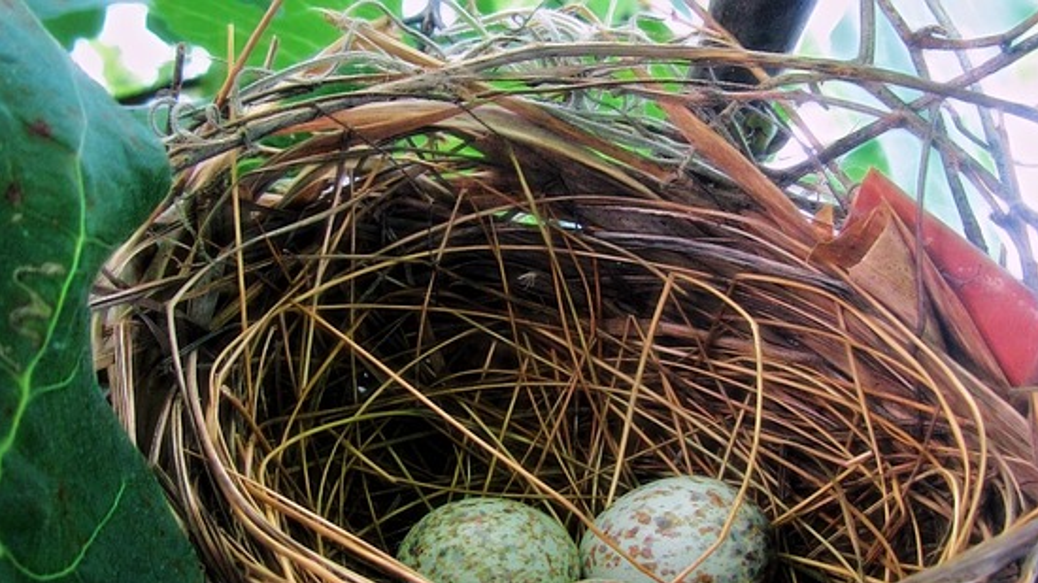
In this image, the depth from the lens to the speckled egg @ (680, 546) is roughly 0.233 metres.
